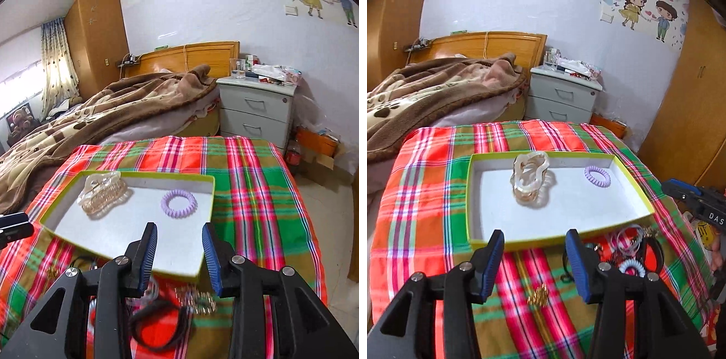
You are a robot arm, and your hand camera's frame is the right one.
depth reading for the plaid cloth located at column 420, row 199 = 200 millimeters
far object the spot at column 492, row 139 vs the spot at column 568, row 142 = The spot at column 568, row 142
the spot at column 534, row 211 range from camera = 231 millimeters
